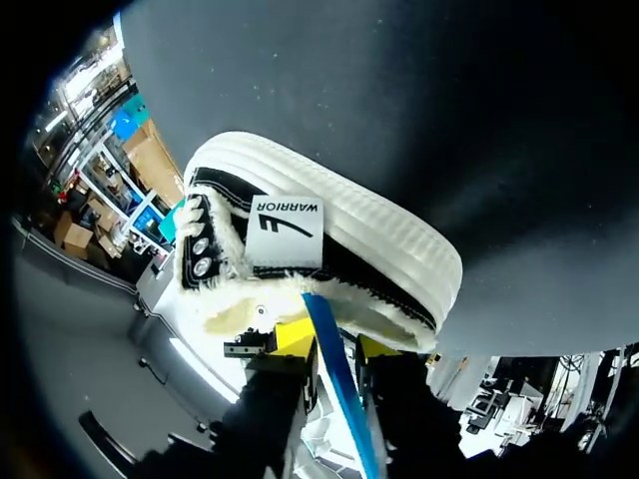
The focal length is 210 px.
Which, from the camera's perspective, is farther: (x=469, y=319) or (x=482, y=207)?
(x=469, y=319)

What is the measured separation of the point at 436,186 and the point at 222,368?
3.52 m

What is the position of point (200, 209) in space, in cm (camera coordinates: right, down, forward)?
(-9.1, -3.1, 12.1)

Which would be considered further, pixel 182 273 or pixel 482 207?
pixel 182 273

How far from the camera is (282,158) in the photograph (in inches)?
4.65

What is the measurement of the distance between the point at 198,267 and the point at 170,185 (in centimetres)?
88.4

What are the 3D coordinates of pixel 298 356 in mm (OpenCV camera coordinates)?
(-14, 42, 77)

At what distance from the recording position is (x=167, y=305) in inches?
103.12

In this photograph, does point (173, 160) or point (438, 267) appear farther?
point (173, 160)

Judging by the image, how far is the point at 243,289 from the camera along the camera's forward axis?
0.298 ft

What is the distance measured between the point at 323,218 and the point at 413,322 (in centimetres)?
6.7

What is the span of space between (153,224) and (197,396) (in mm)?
2661

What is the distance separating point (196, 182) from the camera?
0.13 meters

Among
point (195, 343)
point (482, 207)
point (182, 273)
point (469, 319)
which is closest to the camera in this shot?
point (482, 207)

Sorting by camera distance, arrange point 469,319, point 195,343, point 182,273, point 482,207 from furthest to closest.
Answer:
point 195,343, point 469,319, point 182,273, point 482,207

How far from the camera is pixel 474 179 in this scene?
6.3cm

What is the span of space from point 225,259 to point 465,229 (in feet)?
0.39

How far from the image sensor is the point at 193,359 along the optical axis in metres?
2.42

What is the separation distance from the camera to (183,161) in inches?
12.53

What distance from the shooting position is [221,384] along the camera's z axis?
7.884 ft

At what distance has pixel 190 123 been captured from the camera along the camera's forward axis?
163 millimetres

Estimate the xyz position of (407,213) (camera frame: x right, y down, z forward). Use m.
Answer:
(0.036, -0.020, 0.095)

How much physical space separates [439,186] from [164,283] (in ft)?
12.72
